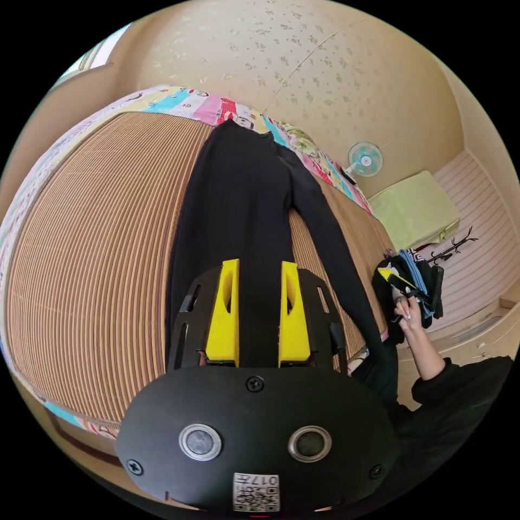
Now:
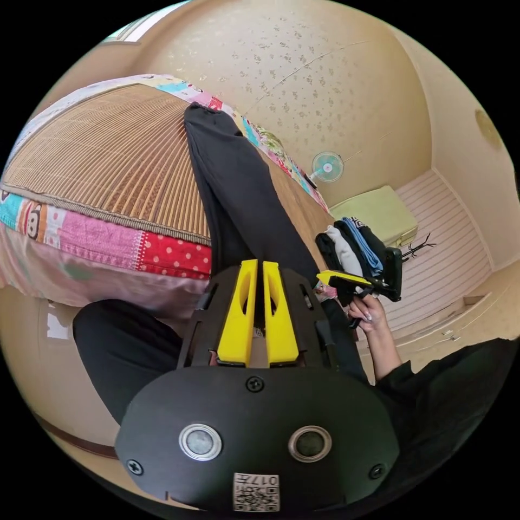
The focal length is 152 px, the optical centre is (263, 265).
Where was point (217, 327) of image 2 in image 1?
on the gripper
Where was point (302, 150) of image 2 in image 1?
[334, 142]
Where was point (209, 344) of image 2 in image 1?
on the gripper
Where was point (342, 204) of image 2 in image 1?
[381, 193]
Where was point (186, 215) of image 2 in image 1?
hidden
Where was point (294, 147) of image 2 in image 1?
[325, 139]
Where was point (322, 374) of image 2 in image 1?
on the gripper
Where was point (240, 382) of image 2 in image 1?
on the gripper
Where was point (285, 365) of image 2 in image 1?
on the gripper
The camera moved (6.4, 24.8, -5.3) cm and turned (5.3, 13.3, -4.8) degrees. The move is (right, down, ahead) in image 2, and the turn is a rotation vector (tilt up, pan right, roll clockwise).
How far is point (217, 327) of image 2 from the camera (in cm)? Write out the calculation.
Match in image 1: it moves with the camera, so can't triangulate
Estimated depth ≈ 7.1 cm
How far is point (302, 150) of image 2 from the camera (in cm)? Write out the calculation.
Match in image 1: (334, 142)
Lens distortion: too large to triangulate
Estimated depth ≈ 133.5 cm
